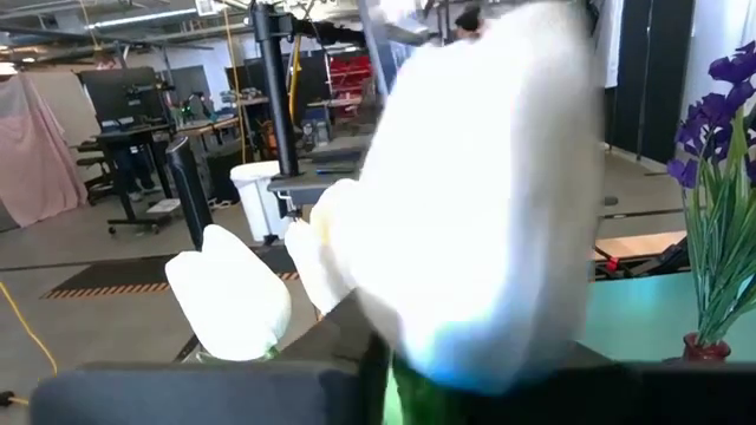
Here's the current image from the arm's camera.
[request] To get the red vase more centred, should the arm rotate the camera a bit right?
Options: no | yes
[reply] yes
[request] With y growing downward, would a filter keeping objects whose y is smaller than the y of the purple flower seen at (683,171) keep the red vase?
Options: yes | no
[reply] no
[request] To hold on to the red vase for as long as possible while panning, which way should the camera go, left or right?
Options: right | left
[reply] right
